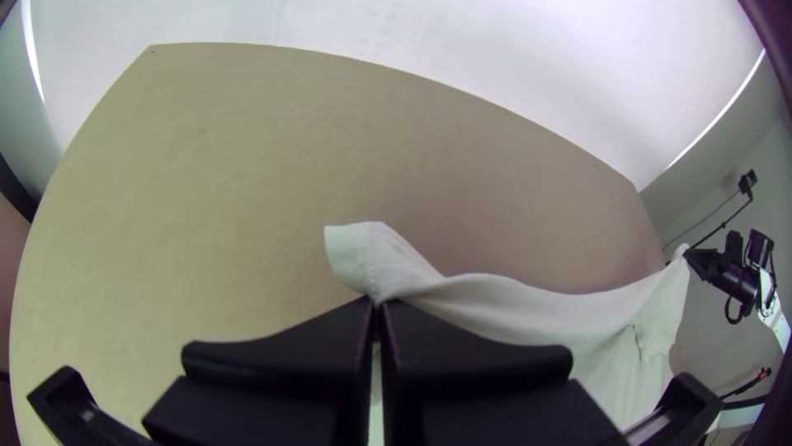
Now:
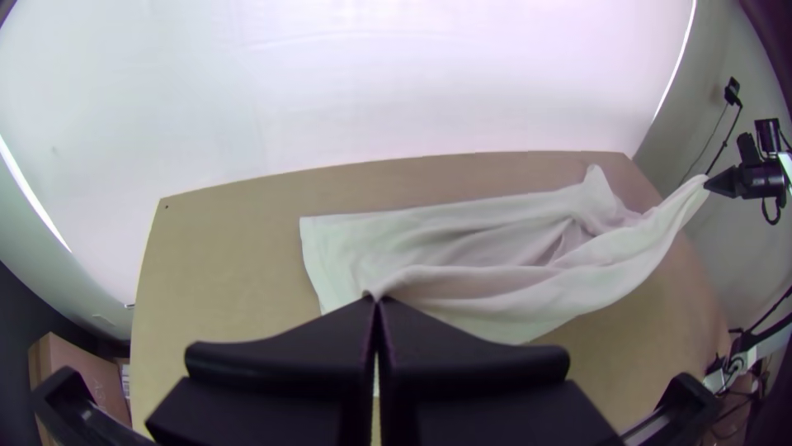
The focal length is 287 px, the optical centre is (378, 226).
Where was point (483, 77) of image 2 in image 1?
[535, 35]
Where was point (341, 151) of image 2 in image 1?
[363, 47]
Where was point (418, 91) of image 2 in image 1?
[467, 17]
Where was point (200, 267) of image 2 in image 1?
[160, 107]
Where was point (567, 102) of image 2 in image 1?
[601, 103]
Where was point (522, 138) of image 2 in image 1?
[548, 117]
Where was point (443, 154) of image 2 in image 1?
[467, 93]
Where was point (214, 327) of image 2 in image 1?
[143, 172]
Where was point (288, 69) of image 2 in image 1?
out of view
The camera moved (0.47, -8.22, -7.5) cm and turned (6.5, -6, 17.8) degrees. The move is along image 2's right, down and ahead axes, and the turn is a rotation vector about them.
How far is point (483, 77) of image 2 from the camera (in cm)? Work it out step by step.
In image 1: (535, 35)
Lens distortion: too large to triangulate
Depth ≈ 41.8 cm
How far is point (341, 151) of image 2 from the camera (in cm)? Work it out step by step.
In image 1: (363, 47)
Lens distortion: too large to triangulate
Depth ≈ 46.9 cm
